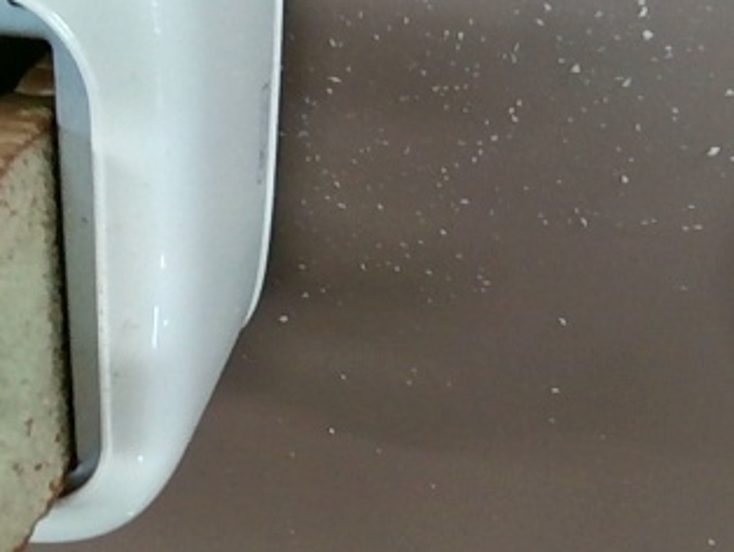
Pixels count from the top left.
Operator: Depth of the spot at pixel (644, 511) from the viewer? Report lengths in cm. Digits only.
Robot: 45.3
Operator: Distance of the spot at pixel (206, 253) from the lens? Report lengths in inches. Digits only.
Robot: 10.3
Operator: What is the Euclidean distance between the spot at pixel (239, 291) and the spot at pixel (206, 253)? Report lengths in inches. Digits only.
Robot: 2.8
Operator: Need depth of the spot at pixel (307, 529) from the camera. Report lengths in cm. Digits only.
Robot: 47.1
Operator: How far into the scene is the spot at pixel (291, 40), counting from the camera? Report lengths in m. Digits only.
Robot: 0.370
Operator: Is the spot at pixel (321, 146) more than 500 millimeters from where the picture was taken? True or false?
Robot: false
